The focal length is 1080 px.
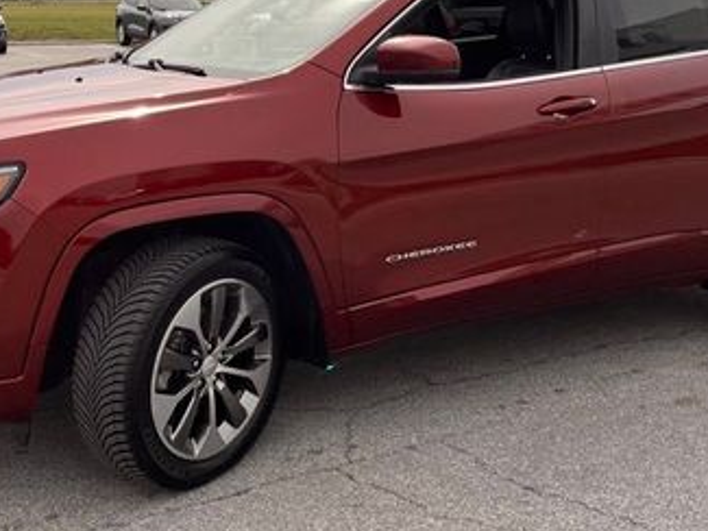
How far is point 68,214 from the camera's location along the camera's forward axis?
301 cm

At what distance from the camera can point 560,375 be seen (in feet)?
14.1

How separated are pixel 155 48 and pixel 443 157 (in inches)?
56.3

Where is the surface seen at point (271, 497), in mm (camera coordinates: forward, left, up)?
(3337, 250, -696)

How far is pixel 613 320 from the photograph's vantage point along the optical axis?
16.4 ft

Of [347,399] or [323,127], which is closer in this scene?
[323,127]

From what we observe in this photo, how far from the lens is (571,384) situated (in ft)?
13.8

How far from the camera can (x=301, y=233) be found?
3377 mm

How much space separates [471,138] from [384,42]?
0.45 meters

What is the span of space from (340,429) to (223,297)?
0.77m

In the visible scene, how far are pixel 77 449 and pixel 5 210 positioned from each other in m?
1.03

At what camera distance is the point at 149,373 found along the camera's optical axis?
3.15 m

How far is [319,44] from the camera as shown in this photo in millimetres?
3570

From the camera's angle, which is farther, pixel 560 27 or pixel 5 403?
pixel 560 27

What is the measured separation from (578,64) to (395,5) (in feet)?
2.61

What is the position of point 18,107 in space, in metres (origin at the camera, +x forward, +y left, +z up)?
(3.29, 1.03, 0.49)

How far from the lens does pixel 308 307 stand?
3531 mm

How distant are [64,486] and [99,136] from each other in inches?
43.8

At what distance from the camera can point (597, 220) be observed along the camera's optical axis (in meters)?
4.04

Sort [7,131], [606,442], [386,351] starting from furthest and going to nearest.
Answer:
[386,351] → [606,442] → [7,131]

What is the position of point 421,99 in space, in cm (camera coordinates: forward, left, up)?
(358, -23, 56)

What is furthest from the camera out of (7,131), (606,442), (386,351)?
(386,351)

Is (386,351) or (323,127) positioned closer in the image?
(323,127)
